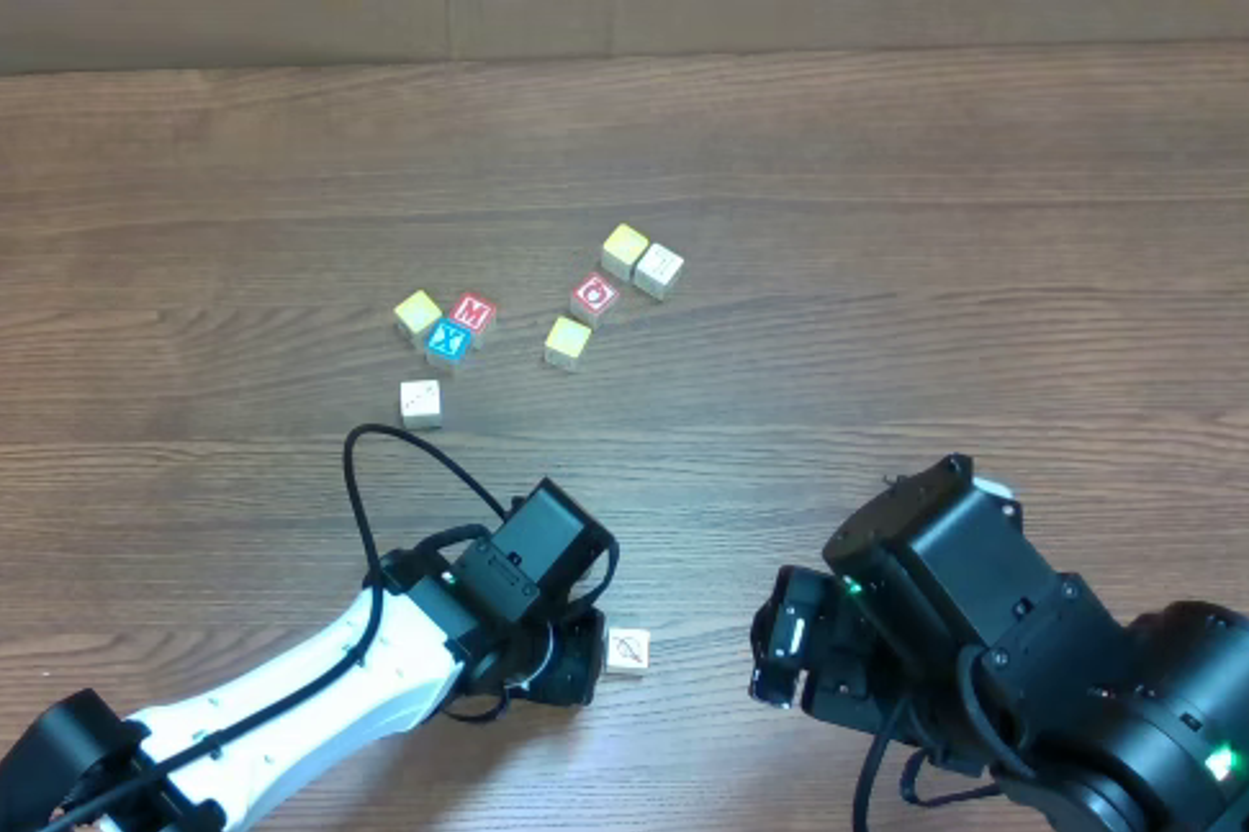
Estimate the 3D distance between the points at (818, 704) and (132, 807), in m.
0.300
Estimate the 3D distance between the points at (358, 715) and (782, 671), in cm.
20.1
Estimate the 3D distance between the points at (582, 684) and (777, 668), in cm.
21.4
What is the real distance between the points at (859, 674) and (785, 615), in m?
0.042
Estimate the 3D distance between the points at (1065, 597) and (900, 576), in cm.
5.6
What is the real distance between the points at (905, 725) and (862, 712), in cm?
2.4
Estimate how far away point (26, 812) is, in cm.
43.6
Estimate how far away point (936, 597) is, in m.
0.427
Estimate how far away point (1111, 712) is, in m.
0.371
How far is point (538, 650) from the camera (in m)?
0.728
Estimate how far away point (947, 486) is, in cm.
43.1
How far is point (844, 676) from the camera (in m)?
0.535
